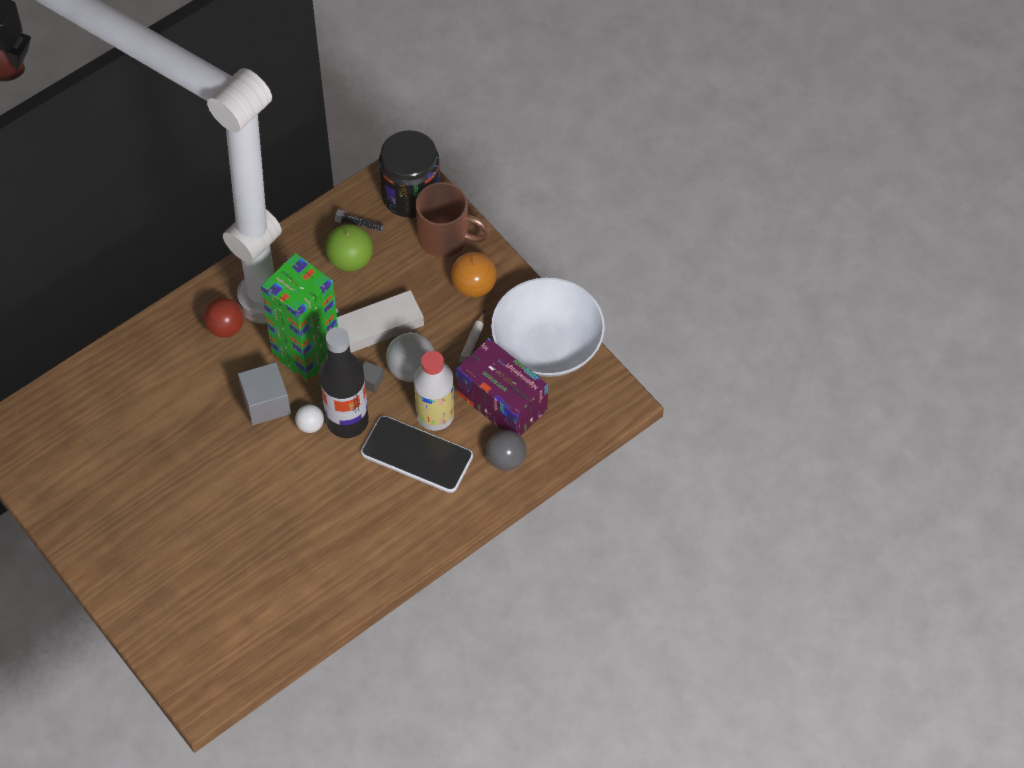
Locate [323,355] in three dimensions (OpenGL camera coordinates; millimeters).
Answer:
(-267, 40, -3279)

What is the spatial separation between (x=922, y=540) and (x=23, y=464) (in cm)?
161.5

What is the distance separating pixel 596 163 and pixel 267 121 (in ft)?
2.95

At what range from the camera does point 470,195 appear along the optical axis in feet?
14.35

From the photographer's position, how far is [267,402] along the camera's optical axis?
322.0 cm

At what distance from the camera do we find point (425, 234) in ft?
11.02

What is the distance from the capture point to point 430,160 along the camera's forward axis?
3.35 meters

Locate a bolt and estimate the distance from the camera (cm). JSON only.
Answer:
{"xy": [357, 221], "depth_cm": 341.3}

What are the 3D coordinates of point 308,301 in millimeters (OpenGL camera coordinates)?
(-275, 112, -3134)

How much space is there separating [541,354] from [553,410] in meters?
0.09

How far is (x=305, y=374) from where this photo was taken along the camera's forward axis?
10.744 feet

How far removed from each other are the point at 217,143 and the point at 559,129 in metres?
0.98

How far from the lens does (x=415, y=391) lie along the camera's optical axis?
319.5 centimetres

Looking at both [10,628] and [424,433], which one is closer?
[424,433]

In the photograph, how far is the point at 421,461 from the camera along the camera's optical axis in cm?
322.5

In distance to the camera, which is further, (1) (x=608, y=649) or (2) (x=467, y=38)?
(2) (x=467, y=38)

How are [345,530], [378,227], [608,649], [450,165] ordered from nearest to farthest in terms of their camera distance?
[345,530], [378,227], [608,649], [450,165]

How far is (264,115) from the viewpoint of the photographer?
3.68 m
